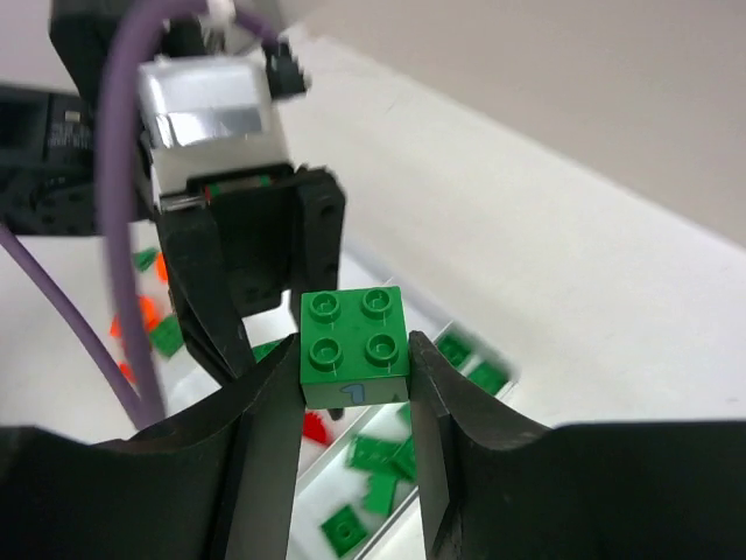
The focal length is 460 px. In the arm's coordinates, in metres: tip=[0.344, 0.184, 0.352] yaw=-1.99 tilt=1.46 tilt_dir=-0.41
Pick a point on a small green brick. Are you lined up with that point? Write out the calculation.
Small green brick: at (381, 484)
Spot straight below the gripper: (359, 342)
Offset right in the image ≈ -0.014 m (measured parallel to the ground, though from here the point appears right of the landing spot)
Offset up in the image ≈ 0.008 m (measured parallel to the ground, though from here the point appears below the landing spot)
Image right, in the arm's axes = (cos(yaw), sin(yaw)) = (cos(-1.99), sin(-1.99)) = (-0.407, -0.913)
Image up, in the arm's axes = (-sin(yaw), cos(yaw)) = (0.913, -0.407)
Move = offset right × image right + offset up × image up = -0.014 × (-0.407, -0.913) + 0.008 × (0.913, -0.407) = (0.013, 0.010) m
Goal = tip + move = (0.344, 0.184) + (0.013, 0.010) = (0.357, 0.194) m
Length of the move = √(0.013² + 0.010²) = 0.016 m
Lined up (within 0.02 m)? 0.016 < 0.02, so yes
